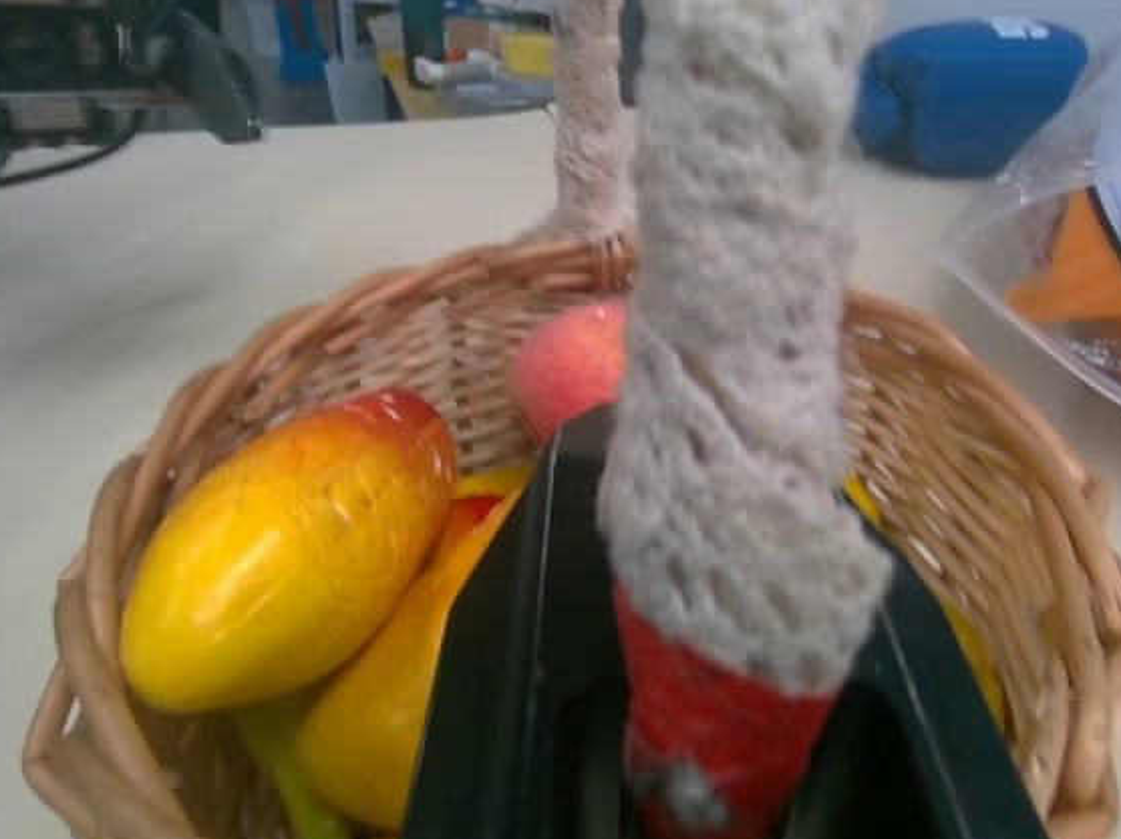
(1) With the gripper opened to 7 cm, will the outer mango @ <284, 560> fit between the fingers? True or false?
Solution: true
(2) Need the outer mango @ <284, 560>'s length. (in centimetres) Leave out the unit.
Solution: 7.5
